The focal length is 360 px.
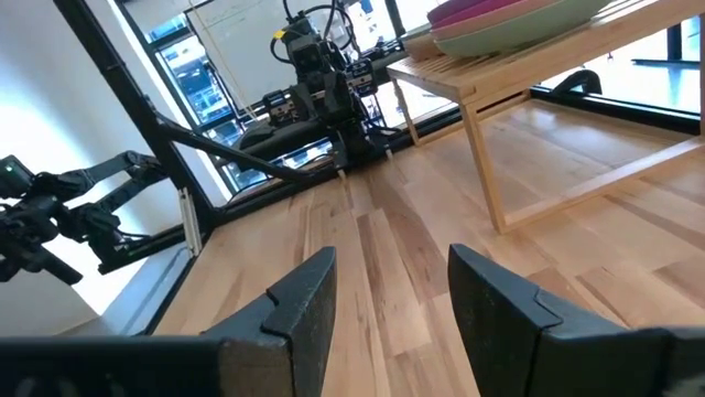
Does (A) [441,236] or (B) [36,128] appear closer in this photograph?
(A) [441,236]

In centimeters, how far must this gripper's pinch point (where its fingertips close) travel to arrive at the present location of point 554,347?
5.7

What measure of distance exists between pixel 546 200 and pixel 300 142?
84.8cm

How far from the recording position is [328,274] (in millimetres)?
87

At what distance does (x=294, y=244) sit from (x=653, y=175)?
467mm

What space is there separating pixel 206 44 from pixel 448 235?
360.8 cm

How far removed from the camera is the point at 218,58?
3.372 m

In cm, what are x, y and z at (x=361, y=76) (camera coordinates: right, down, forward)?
(0.5, -19.8, 57.7)

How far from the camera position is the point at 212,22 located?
3246 mm

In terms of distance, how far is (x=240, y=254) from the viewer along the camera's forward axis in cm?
61.4

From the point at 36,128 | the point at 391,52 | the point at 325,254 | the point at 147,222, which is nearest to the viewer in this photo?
the point at 325,254

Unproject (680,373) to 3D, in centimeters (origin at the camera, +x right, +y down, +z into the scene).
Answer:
(3.4, 1.8, 3.8)

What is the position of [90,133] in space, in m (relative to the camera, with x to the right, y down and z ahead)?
(-1.779, -0.432, 2.340)

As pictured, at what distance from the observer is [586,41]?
0.317 m

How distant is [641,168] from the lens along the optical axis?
384 mm

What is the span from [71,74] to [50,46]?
17.4 cm

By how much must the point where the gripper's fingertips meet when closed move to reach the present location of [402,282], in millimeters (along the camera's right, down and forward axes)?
(37, 72, 276)

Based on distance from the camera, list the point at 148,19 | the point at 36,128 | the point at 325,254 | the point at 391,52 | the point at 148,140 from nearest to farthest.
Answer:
the point at 325,254, the point at 148,140, the point at 391,52, the point at 36,128, the point at 148,19

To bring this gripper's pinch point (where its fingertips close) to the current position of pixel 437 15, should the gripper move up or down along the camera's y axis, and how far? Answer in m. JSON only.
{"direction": "up", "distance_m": 0.209}

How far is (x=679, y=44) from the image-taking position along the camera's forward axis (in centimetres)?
286.1

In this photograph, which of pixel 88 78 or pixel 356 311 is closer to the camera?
pixel 356 311

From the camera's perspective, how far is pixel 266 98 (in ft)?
1.889

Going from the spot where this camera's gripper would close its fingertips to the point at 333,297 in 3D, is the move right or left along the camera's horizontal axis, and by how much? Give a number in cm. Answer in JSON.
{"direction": "left", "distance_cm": 1.7}

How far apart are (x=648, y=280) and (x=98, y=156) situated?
2.894 meters

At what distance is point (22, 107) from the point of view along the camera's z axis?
2.017 meters

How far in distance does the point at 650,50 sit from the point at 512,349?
13.867 ft

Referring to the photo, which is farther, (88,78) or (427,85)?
(88,78)
